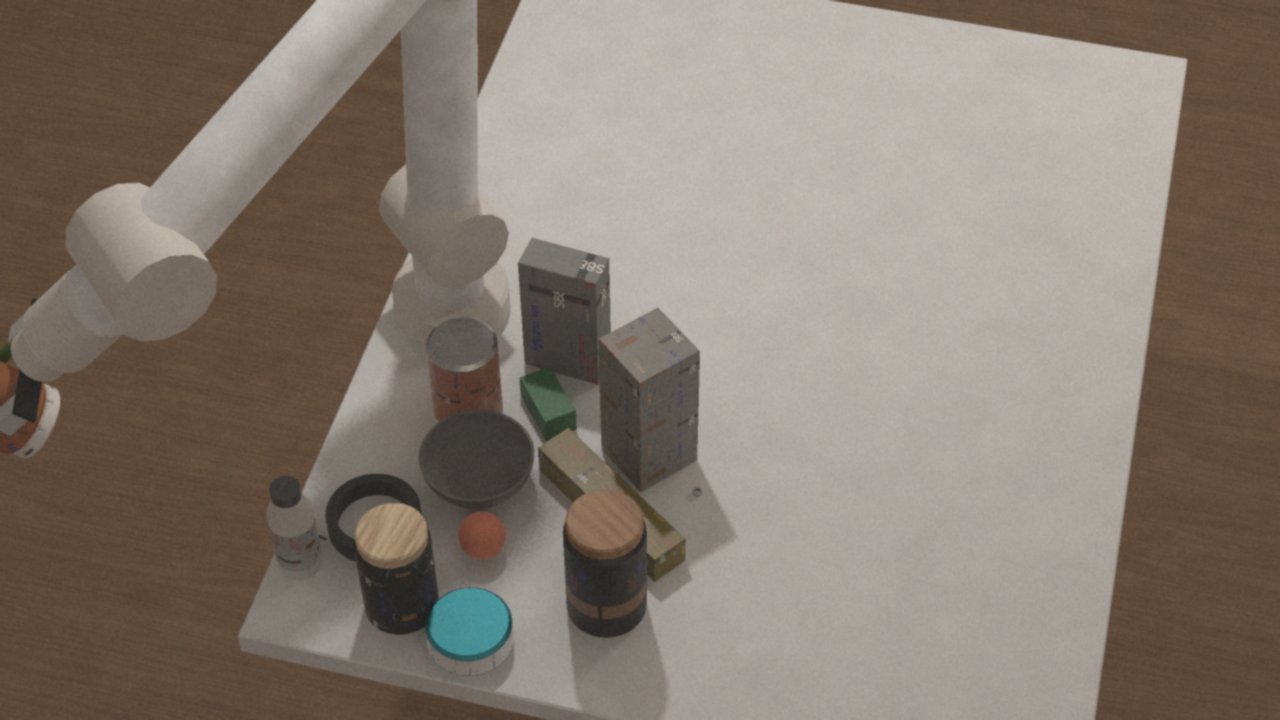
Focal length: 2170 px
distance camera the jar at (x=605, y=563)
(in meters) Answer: The depth is 2.03m.
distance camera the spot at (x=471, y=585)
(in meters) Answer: The depth is 2.17m.
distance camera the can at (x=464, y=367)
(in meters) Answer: The depth is 2.21m.
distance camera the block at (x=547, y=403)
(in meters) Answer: The depth is 2.28m.
